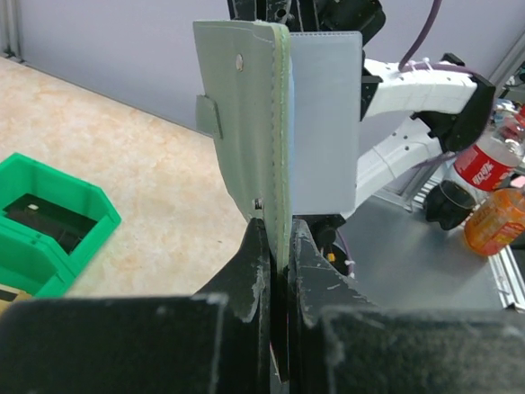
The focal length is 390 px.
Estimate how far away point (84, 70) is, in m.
0.928
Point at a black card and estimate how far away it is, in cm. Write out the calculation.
Pixel: (48, 215)
Edges: (17, 198), (83, 238)
Apparent size = sqrt((83 - 17)**2 + (238 - 198)**2) = 77 px
Physical size ~ 12.3 cm
Distance from the camera = focal length * physical size / apparent size = 390 * 12.3 / 77 = 62.3 cm
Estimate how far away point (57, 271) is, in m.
0.503
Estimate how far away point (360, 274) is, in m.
0.750
